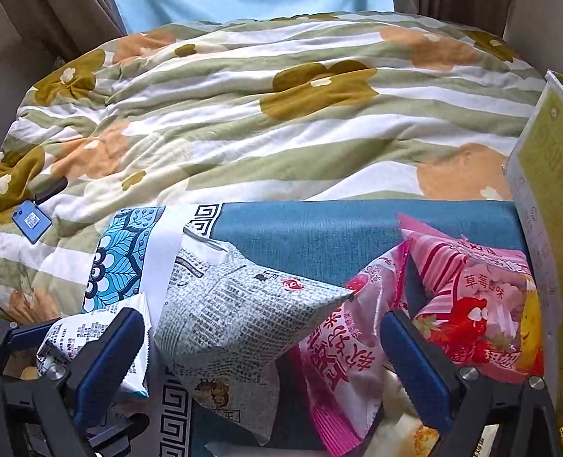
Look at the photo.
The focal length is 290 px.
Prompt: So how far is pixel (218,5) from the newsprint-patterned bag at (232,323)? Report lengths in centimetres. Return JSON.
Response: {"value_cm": 133.9}

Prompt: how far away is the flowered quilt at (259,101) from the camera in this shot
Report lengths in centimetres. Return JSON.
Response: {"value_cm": 58.4}

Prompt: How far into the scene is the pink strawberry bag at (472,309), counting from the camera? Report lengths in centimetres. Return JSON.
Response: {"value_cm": 11.3}

